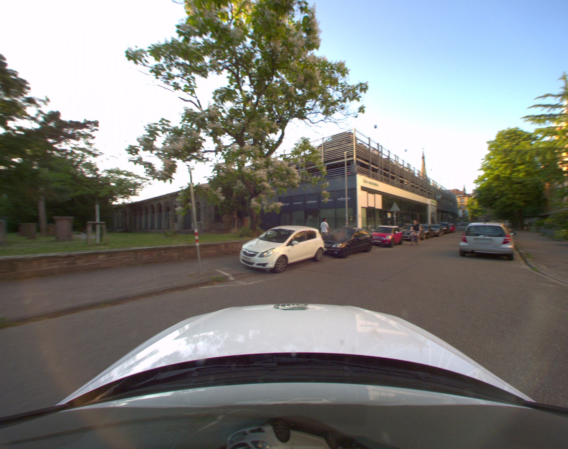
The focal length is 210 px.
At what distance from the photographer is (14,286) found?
5190 mm

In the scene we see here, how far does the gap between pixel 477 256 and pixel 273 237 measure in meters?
9.53

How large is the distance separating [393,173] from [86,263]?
2873cm

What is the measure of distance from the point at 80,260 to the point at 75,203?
37.6 metres

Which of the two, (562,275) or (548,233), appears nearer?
(562,275)

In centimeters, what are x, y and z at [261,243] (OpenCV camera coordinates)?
(-94, 72, 752)

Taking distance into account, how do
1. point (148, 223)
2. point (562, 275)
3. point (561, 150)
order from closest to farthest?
point (562, 275), point (561, 150), point (148, 223)

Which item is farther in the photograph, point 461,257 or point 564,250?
point 564,250

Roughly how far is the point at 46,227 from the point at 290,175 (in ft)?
134

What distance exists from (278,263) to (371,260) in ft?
14.2

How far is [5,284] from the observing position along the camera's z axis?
5.29 m

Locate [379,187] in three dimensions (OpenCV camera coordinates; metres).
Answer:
(9.29, -3.55, 21.65)

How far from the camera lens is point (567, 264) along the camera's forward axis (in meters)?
7.46

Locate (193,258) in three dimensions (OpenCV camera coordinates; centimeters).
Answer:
(-397, 146, 897)

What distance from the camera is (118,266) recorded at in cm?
713

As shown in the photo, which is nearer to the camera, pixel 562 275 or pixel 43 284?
pixel 43 284

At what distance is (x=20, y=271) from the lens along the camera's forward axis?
5776 mm

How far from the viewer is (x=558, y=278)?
235 inches

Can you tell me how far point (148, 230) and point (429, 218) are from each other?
159 ft

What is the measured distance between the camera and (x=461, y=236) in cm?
975

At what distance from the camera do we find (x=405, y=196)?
90.8 feet

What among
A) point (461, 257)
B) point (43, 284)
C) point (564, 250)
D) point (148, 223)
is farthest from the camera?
point (148, 223)

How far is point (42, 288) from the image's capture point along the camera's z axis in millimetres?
5043
